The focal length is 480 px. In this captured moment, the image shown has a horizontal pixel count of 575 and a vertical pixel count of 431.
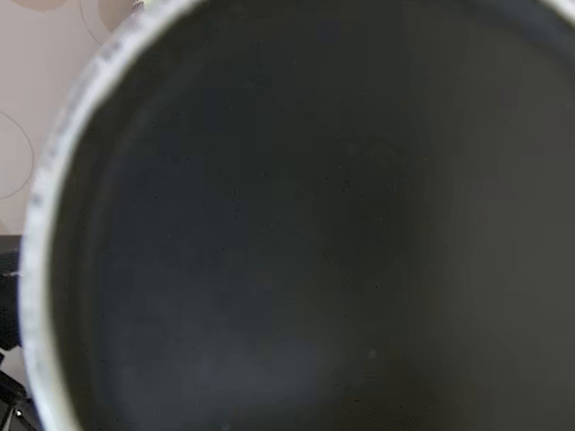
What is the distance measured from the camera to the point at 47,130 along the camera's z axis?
71.1 centimetres

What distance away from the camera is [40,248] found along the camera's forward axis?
0.06m

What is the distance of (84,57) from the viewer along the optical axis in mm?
733

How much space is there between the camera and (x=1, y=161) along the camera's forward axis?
68.1cm

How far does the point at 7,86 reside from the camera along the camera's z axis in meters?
0.68

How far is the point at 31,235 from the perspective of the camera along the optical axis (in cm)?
5.7

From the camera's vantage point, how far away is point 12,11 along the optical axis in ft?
2.22

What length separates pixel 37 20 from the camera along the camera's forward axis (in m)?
0.70
